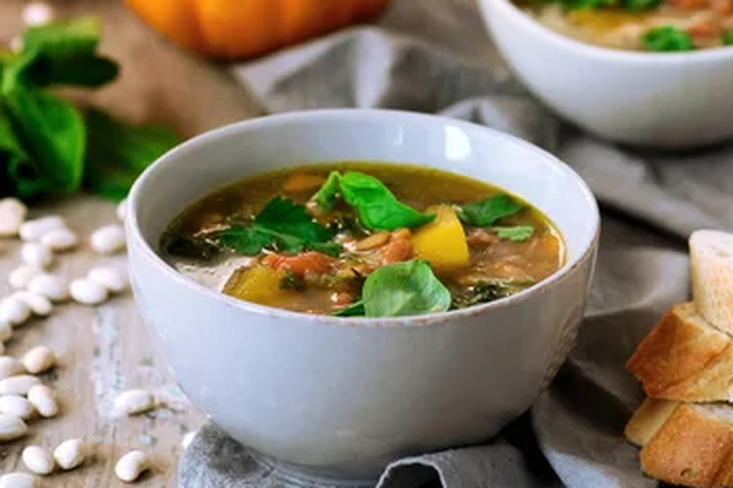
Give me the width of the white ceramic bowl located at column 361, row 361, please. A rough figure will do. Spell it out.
Thirteen centimetres.

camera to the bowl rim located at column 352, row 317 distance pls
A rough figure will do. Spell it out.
Seventy-eight centimetres.

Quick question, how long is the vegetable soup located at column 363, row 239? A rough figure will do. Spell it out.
Twelve centimetres.

